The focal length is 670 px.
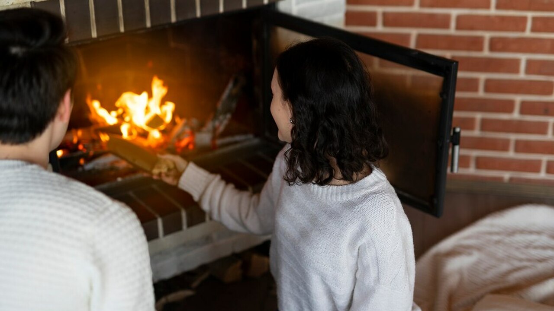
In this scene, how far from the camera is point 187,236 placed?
2268 millimetres

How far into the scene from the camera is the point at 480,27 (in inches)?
95.7

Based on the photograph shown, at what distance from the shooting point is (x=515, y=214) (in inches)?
99.2

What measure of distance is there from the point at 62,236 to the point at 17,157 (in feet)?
0.52

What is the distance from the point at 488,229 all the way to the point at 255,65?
3.42 feet

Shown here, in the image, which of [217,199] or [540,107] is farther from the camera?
[540,107]

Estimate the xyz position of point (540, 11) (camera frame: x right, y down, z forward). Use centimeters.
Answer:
(93, -51, 239)

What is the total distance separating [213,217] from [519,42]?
4.35 ft

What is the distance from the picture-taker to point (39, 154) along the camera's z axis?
1110 millimetres

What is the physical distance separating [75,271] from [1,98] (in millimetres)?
287

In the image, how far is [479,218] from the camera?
2574mm

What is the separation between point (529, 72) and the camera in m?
2.47

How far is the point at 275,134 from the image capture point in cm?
241

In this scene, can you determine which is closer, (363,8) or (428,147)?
(428,147)

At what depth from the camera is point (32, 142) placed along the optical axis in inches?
42.9

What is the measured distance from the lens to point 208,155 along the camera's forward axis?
236cm

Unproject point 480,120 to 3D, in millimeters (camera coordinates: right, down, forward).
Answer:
(779, -135, 2580)

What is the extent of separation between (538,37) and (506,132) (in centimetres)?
38

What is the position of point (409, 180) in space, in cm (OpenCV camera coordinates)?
(40, 8, 203)

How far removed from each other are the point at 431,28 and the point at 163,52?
0.98 m

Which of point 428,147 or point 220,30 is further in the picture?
point 220,30
